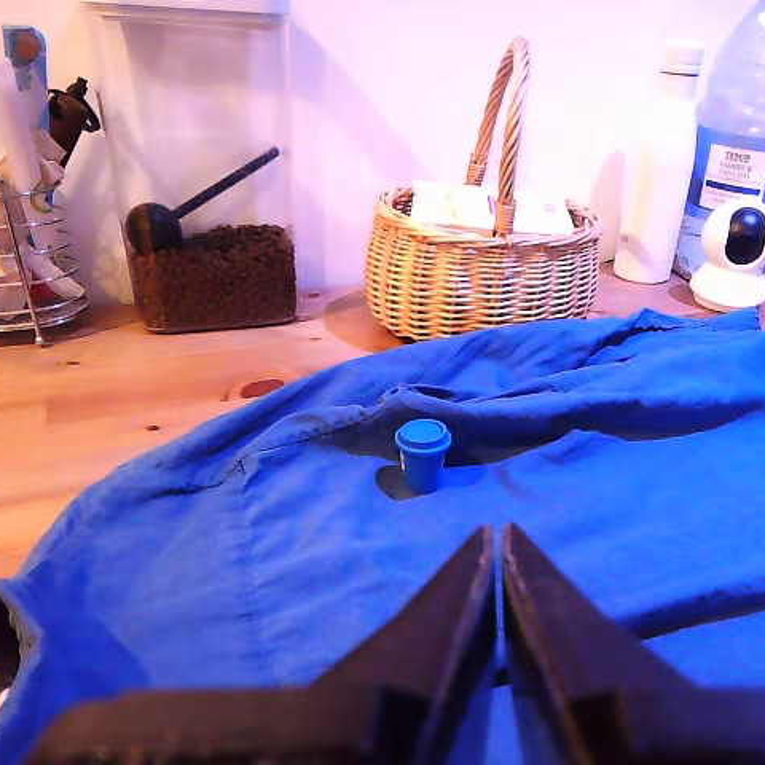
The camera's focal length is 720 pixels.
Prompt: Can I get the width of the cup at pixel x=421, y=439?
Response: 2.7cm

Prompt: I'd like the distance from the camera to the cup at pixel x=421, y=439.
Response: 45.8cm

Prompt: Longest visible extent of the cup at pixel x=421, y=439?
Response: 4.8cm

